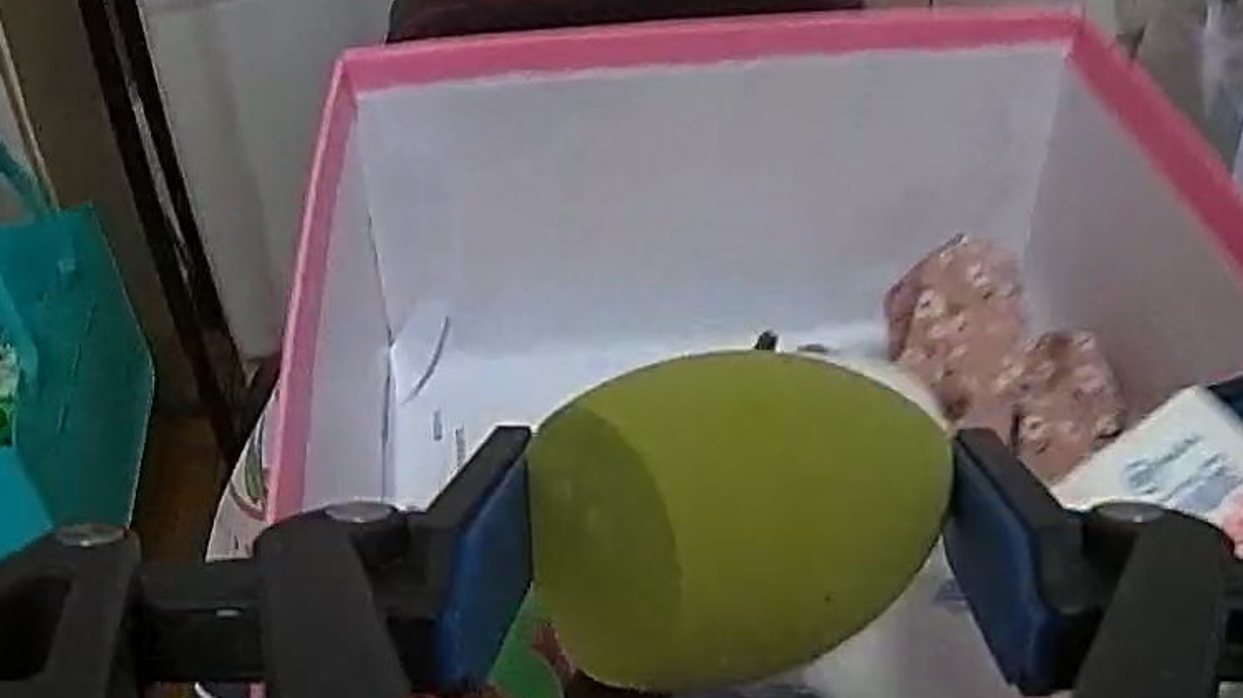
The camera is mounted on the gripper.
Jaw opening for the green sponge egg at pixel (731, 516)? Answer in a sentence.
To grasp the green sponge egg at pixel (731, 516), the gripper must open about 4.5 centimetres.
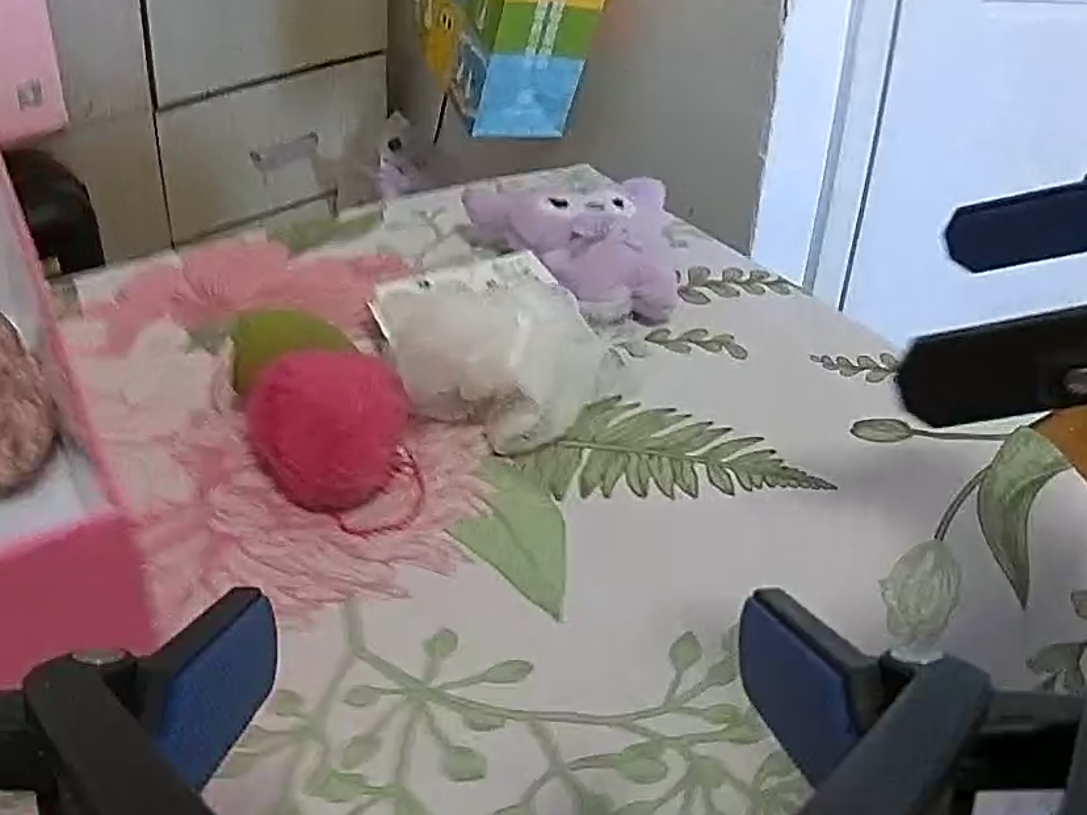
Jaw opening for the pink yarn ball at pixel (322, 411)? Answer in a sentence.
To grasp the pink yarn ball at pixel (322, 411), the gripper must open about 5.6 centimetres.
